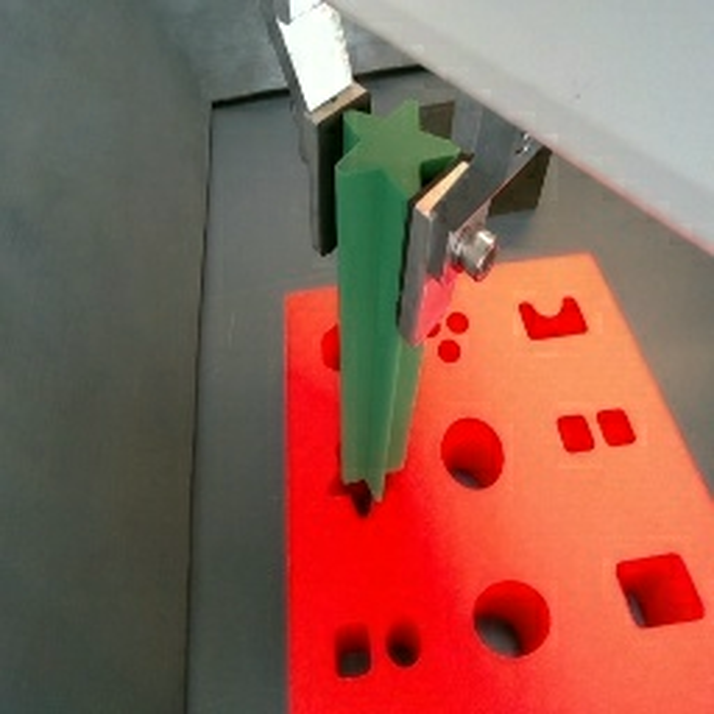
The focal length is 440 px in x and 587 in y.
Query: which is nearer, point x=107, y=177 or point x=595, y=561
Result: Point x=595, y=561
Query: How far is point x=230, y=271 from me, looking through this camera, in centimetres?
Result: About 40.6 centimeters
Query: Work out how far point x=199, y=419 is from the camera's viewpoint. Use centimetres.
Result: About 33.2 centimeters
